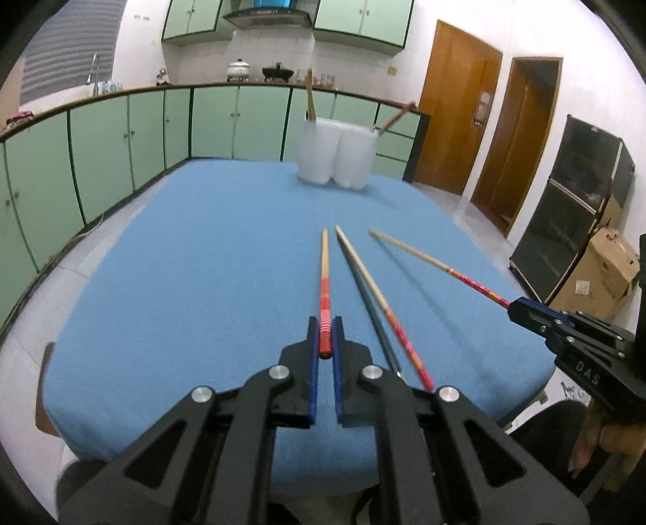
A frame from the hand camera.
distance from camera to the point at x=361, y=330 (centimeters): 21.0
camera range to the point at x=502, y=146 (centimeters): 211.2
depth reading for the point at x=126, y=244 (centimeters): 23.7
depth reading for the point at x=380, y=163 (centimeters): 204.2
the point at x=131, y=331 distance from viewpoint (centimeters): 15.7
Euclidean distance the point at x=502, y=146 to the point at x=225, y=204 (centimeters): 313.4
